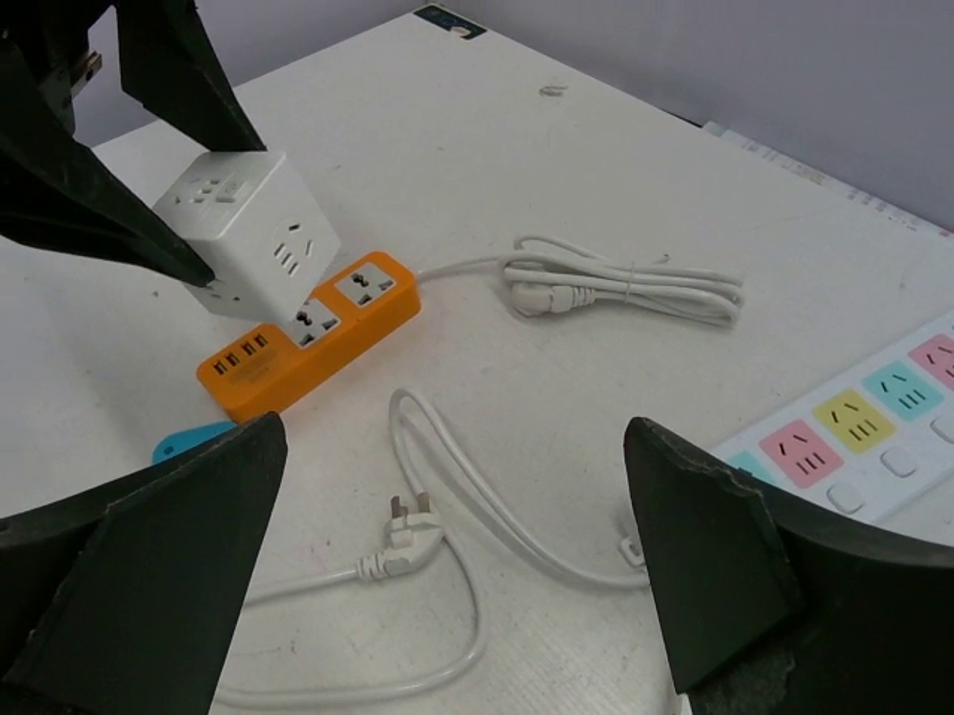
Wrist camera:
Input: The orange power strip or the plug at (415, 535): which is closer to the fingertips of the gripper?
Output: the plug
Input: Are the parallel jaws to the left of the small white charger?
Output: no
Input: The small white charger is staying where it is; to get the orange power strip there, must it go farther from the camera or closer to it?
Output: closer
